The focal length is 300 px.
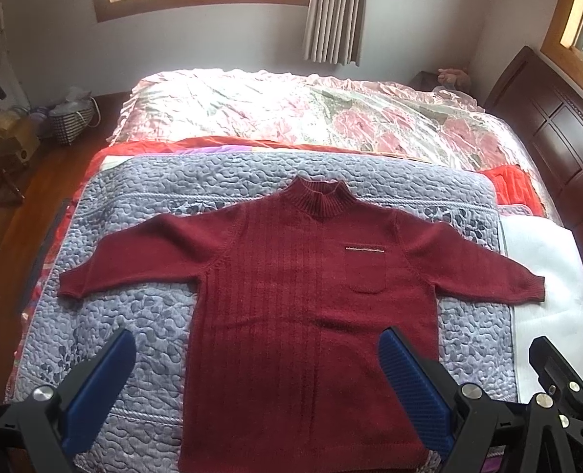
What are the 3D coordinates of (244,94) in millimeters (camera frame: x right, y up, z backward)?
(-203, 663, -1272)

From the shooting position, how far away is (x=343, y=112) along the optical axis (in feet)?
4.16

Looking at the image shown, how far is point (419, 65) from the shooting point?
5.795 feet

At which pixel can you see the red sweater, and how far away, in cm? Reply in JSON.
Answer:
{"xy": [306, 316], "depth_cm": 53.7}

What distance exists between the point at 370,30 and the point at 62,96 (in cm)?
234.1

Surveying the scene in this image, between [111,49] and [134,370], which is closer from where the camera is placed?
[134,370]

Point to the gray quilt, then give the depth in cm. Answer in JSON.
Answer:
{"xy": [140, 301], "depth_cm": 50.1}

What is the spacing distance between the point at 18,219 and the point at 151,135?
1.22 metres

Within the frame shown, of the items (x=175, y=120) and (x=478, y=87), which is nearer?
(x=175, y=120)

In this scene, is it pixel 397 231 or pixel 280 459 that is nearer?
pixel 280 459

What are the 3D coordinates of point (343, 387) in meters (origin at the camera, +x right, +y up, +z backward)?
(0.098, -0.263, -0.475)

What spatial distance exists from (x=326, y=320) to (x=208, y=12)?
192.1 cm

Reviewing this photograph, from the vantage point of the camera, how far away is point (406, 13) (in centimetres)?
144.5

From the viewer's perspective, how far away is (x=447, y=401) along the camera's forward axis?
0.07 metres

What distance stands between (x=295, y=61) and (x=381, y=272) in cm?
175.0

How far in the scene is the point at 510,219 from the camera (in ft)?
2.30

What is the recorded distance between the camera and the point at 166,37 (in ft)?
5.14

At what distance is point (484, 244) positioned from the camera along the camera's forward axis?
658 mm

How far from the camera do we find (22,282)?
1.10 metres
